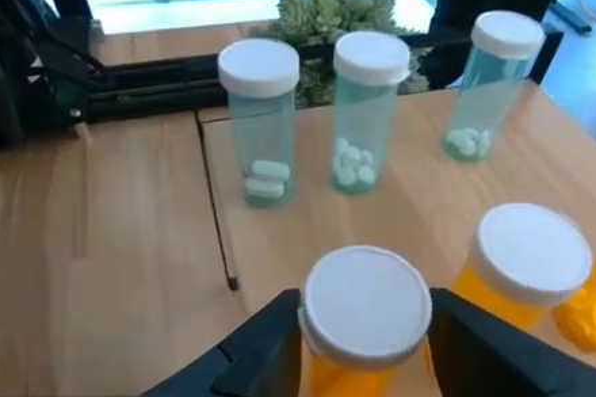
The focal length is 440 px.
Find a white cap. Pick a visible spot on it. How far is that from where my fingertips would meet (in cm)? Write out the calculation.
Where the fingertips would meet: at (372, 305), depth ≈ 10.9 cm
White cap: at (367, 302), depth ≈ 8.8 cm
Forward = object depth - fingertip depth = 8.8 - 10.9 = -2.1 cm
Right of the fingertips ≈ -0.3 cm
Down from the fingertips ≈ -0.4 cm
Total distance = √(forward² + right² + down²) = √((-2.1)² + (-0.3)² + (-0.4)²) = 2.2 cm
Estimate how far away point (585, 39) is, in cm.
248.3
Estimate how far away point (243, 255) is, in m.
0.167
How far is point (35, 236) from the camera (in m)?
0.345
